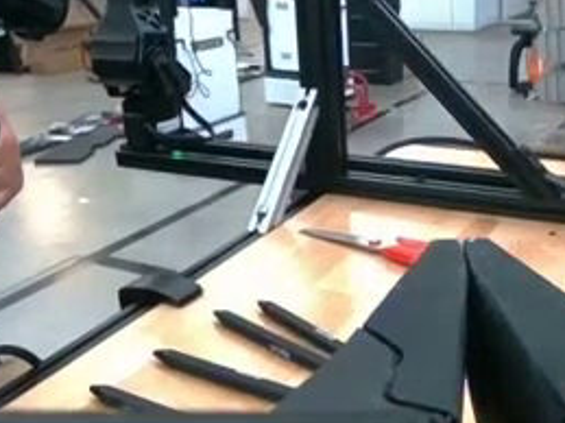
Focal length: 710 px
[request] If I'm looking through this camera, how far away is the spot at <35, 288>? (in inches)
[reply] about 98.0 inches
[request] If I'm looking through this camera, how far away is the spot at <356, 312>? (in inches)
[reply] about 19.3 inches
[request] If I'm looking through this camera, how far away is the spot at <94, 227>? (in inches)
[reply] about 115.2 inches
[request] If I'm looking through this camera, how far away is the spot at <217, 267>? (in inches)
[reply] about 22.8 inches
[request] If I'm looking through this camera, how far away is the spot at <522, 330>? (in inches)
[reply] about 2.8 inches
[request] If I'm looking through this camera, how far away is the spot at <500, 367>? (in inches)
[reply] about 3.0 inches
